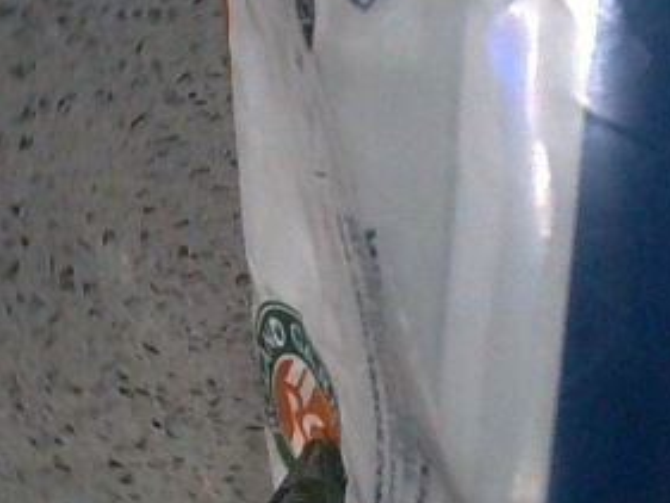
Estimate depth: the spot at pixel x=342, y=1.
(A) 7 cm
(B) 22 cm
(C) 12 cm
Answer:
A
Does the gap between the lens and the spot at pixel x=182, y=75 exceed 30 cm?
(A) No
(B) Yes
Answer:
A
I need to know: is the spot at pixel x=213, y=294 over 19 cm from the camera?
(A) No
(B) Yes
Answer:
A
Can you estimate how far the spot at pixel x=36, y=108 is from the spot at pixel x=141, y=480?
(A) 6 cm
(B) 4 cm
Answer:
A
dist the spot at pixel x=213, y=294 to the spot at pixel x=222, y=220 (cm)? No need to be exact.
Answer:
1 cm
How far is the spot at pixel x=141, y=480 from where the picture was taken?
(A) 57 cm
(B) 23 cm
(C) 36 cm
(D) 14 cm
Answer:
D
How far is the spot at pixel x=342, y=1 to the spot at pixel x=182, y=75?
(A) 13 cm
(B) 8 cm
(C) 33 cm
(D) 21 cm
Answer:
B
